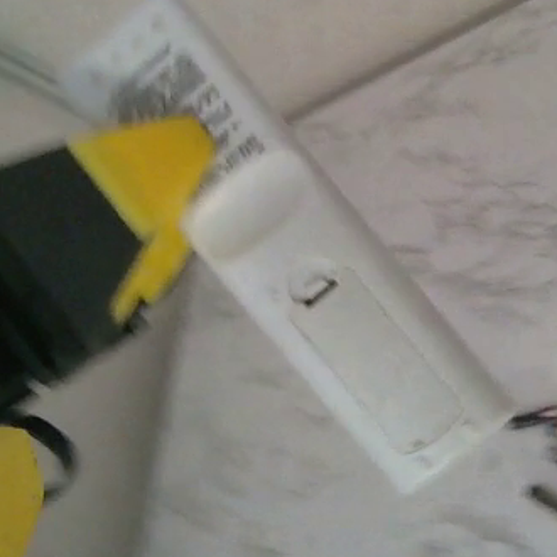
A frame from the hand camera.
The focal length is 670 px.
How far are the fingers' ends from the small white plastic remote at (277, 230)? ~123 millimetres
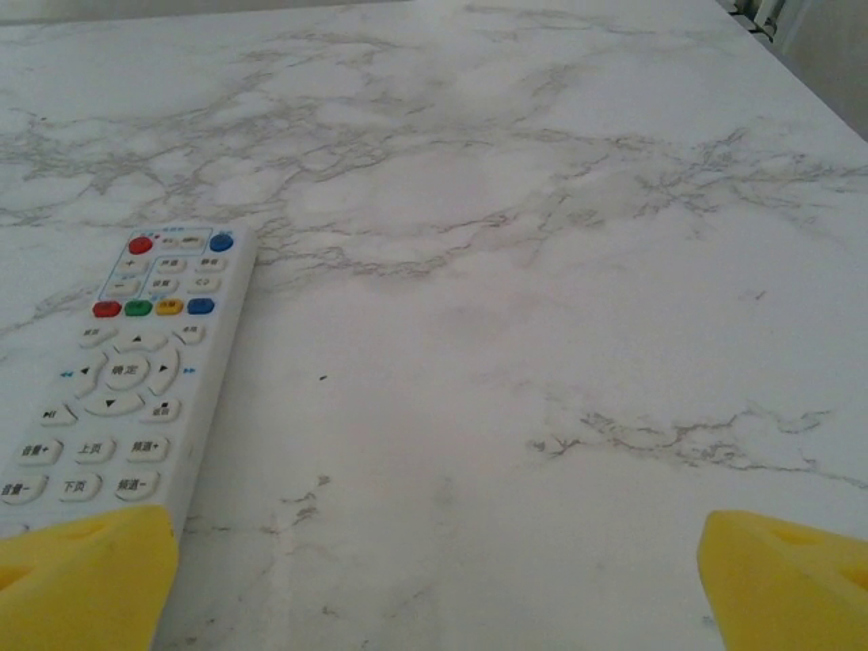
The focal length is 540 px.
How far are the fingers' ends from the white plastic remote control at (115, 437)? ~102 millimetres
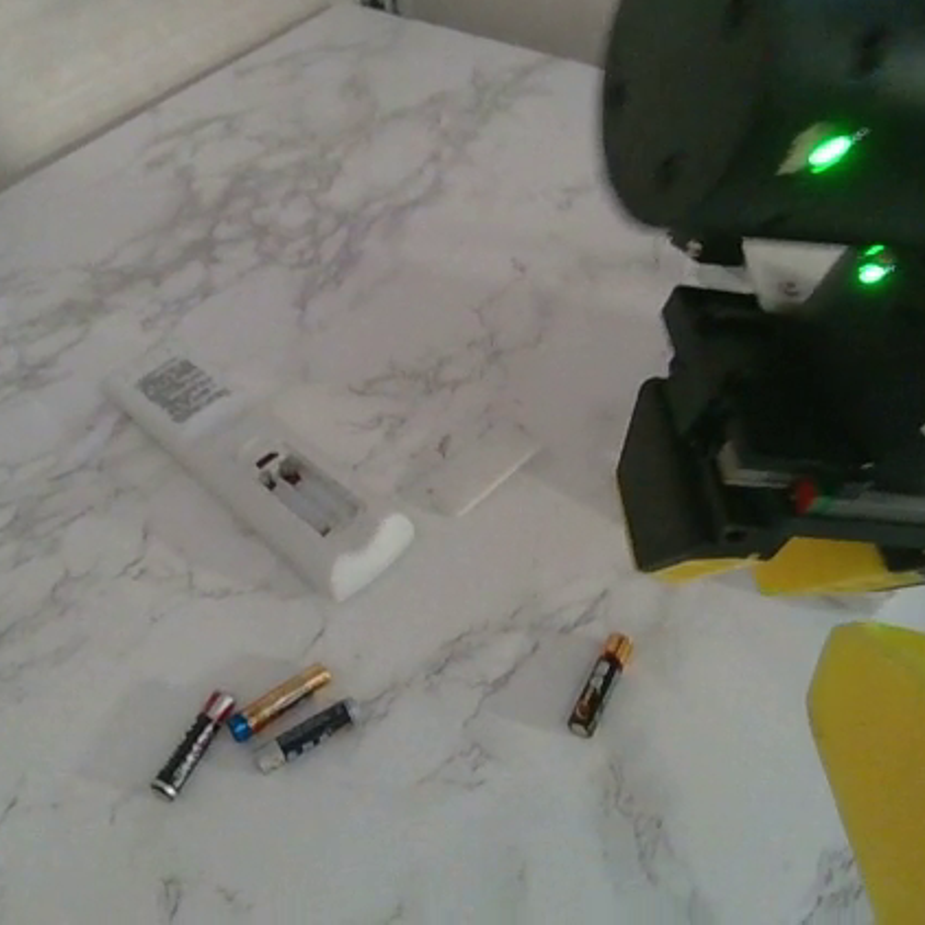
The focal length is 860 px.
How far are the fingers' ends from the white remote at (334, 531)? ~273 millimetres
